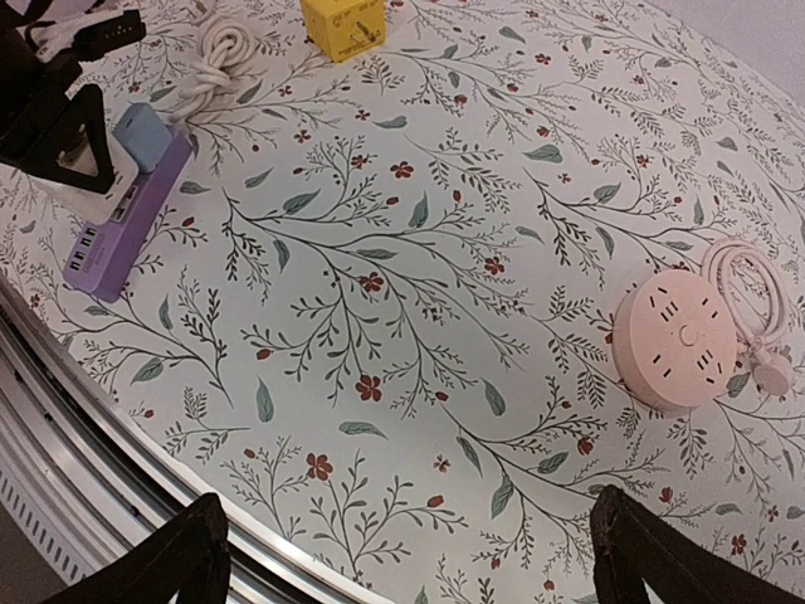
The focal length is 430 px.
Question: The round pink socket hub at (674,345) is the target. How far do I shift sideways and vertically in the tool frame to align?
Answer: 18.7cm to the right and 4.9cm down

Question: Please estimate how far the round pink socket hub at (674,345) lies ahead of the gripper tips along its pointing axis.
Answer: ~15.6cm

